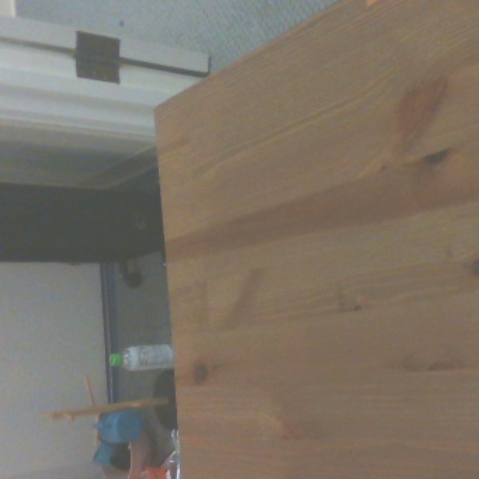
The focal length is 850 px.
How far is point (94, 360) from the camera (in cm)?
238.6
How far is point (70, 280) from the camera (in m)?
2.378
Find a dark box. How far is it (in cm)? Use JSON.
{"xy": [23, 221], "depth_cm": 192.4}
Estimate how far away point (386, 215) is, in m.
0.584
